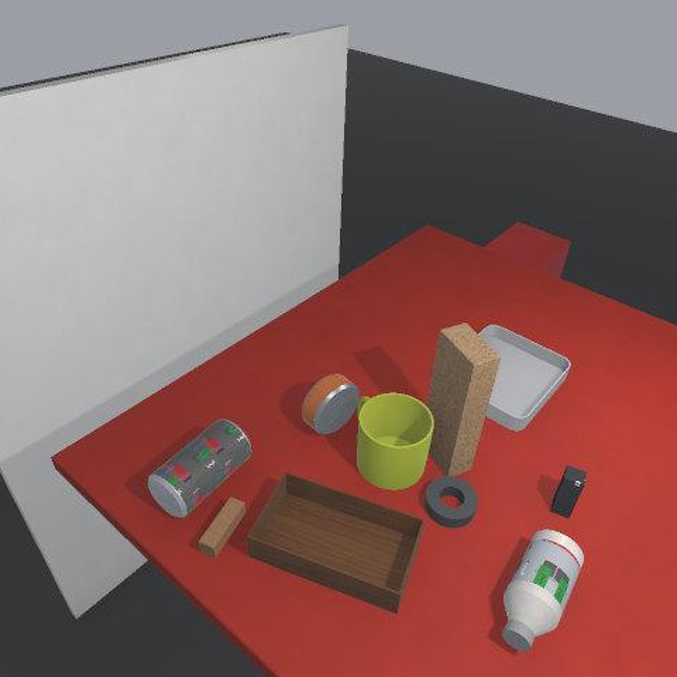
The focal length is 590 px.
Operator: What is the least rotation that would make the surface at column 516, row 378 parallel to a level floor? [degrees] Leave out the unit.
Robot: 0
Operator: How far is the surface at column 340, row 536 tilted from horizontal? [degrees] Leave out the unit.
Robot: 0
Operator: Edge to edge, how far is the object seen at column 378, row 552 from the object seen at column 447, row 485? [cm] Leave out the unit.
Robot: 3.2
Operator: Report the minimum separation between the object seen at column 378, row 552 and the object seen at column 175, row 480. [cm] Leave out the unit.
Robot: 6.2
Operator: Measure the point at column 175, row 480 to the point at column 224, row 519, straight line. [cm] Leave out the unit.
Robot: 7.6
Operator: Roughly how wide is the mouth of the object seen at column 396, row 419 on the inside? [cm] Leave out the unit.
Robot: 9.1
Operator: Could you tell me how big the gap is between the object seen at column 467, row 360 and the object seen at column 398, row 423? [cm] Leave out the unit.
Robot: 0.7
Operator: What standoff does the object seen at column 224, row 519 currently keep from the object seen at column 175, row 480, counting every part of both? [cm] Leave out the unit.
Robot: 2.3
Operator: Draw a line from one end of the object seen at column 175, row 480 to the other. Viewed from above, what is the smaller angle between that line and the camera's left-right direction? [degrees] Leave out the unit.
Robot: 55
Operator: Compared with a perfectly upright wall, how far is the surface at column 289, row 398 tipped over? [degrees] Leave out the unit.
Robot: 90
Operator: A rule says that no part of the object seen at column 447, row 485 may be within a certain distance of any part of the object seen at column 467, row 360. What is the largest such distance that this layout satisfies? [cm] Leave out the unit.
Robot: 1.0
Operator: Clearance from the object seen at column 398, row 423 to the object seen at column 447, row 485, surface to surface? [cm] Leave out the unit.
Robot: 2.0
